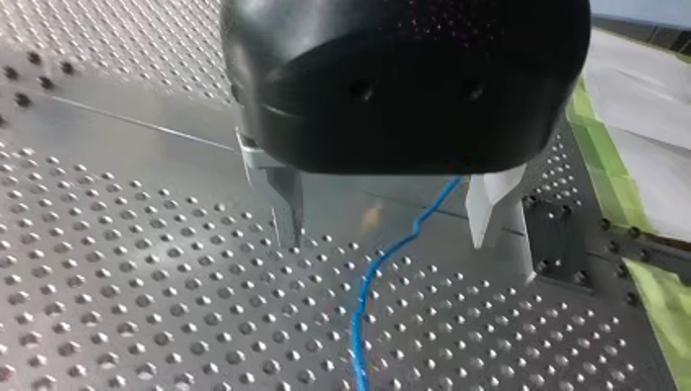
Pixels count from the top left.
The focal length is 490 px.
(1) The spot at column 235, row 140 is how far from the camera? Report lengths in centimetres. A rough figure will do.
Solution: Estimated at 41 cm.
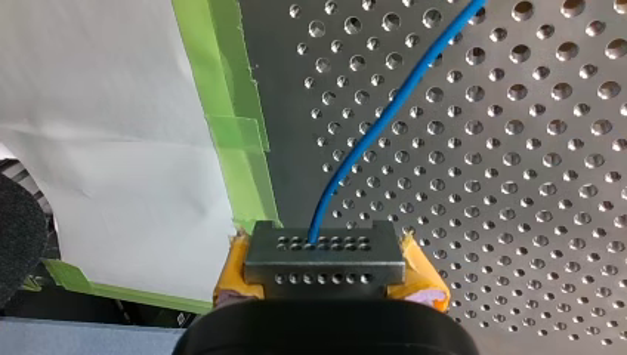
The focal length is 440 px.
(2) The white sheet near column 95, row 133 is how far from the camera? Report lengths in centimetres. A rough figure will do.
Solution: Estimated at 36 cm.
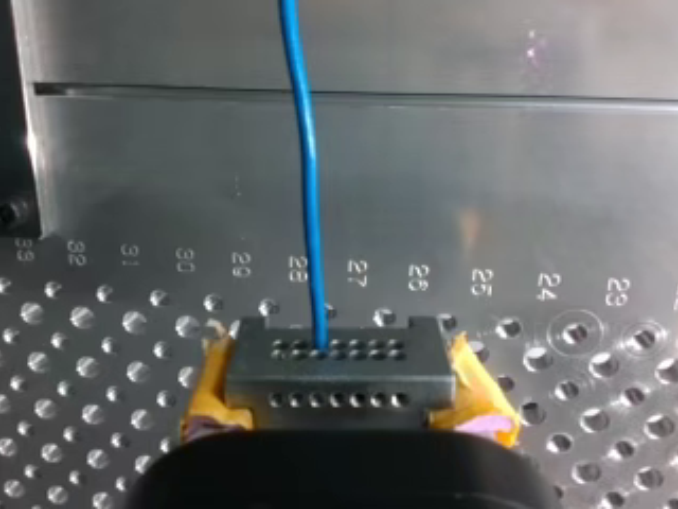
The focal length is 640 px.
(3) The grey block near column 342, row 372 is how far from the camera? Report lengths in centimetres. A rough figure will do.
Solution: Estimated at 11 cm.
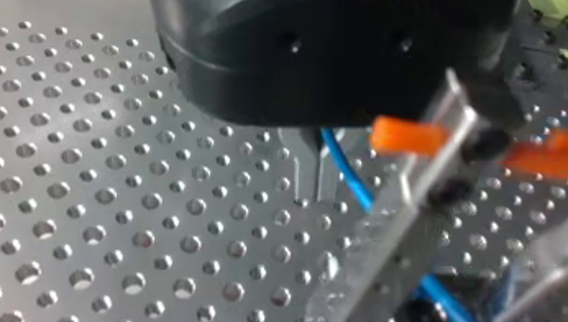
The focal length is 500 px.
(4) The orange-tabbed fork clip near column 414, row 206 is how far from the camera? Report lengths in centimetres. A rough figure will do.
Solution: Estimated at 5 cm.
